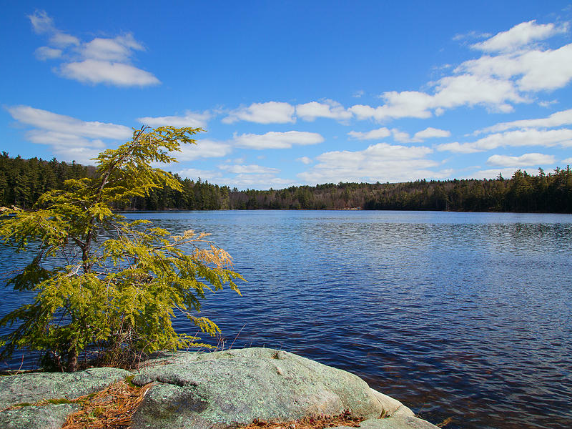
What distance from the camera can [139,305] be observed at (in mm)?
6403

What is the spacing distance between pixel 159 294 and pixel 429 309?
13.0 metres

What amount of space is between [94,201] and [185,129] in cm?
257

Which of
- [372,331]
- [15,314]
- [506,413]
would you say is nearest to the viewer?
[15,314]

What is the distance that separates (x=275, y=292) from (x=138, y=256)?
12.4 metres

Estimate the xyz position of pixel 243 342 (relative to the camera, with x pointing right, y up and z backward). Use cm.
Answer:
(-147, -442, -1192)

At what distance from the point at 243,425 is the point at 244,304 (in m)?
11.8

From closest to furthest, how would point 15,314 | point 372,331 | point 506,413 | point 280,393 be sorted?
point 280,393 < point 15,314 < point 506,413 < point 372,331

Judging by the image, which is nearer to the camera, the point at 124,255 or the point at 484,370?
the point at 124,255

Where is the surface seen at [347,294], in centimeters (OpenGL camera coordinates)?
(324, -424, -1839)

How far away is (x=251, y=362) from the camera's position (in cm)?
626

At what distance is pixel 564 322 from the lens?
47.8 ft

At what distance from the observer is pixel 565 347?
39.4 ft

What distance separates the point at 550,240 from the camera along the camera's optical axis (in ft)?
143

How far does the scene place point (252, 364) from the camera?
20.2ft

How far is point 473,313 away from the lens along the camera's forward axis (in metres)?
15.6

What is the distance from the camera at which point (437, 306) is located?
1660cm

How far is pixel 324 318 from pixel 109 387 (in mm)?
10282

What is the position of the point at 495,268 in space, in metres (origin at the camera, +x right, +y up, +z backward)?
(15.59, -4.03, -26.34)

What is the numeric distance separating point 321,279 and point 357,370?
12.1 meters

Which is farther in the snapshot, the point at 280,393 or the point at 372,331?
the point at 372,331

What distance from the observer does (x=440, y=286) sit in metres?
20.6

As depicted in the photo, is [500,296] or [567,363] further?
[500,296]
